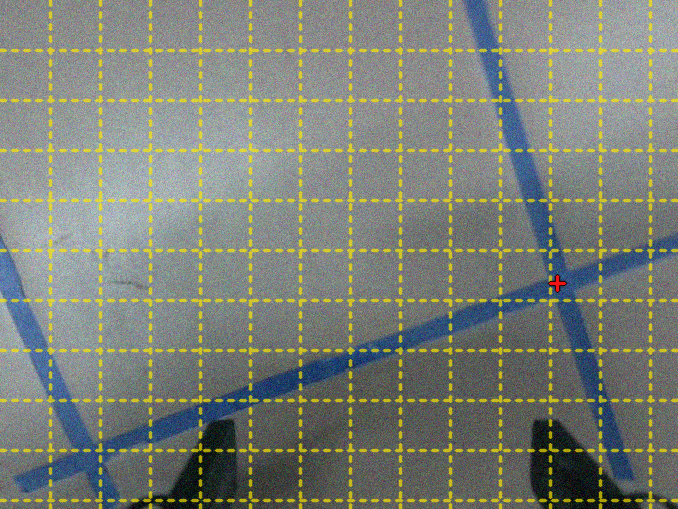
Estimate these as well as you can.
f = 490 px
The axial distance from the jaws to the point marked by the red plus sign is 0.078 m.
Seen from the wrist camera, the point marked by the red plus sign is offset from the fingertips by 0.089 m right.
